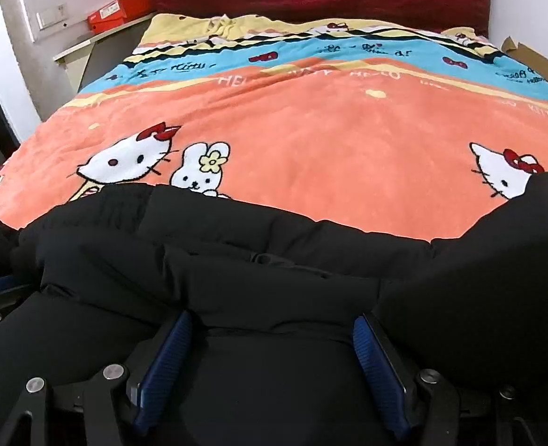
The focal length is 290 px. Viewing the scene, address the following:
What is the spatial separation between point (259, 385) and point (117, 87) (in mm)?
836

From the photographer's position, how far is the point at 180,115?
16.51 inches

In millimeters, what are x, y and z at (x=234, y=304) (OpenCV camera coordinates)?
(-16, 33, 112)

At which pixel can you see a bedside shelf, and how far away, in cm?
(100, 44), 85.2 cm

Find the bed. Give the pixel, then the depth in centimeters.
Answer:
(338,133), 34.4 centimeters

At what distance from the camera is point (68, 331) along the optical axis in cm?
9.1

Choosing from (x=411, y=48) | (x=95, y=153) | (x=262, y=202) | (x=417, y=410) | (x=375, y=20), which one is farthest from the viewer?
(x=375, y=20)

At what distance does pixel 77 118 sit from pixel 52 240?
24.16 inches

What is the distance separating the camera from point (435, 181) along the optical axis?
0.896 feet

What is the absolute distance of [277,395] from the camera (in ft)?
0.272

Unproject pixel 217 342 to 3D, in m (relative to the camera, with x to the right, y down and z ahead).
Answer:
(-0.023, 0.048, 0.107)

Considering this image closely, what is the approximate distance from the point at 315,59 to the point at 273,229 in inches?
23.42

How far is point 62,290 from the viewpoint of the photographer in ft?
0.341

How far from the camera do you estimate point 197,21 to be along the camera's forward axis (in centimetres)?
96.4

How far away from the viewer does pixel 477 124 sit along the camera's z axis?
37.3 centimetres

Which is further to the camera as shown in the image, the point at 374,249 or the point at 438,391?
the point at 374,249

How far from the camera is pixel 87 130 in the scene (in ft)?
1.518

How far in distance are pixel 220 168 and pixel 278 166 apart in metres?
0.068

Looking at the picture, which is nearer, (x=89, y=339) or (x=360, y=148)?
(x=89, y=339)
